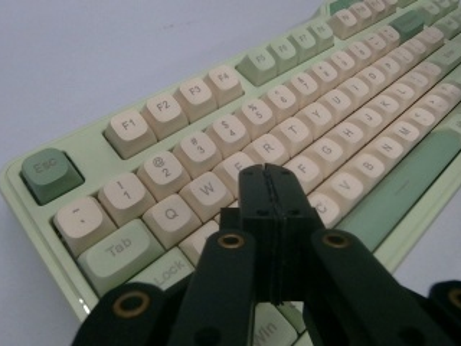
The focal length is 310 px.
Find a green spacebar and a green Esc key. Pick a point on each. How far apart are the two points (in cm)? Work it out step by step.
Green spacebar: at (373, 218), depth ≈ 14.0 cm
Green Esc key: at (51, 175), depth ≈ 12.4 cm
Gap in the image plane ≈ 13.7 cm
Depth gap = 14.0 - 12.4 = 1.6 cm
Total distance = √(gap in the image plane² + depth gap²) = √(13.7² + 1.6²) = 13.8 cm
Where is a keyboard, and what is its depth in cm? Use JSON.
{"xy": [360, 103], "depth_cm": 18.4}
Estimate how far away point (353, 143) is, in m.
0.16
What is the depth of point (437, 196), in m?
0.16
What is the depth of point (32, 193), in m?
0.13
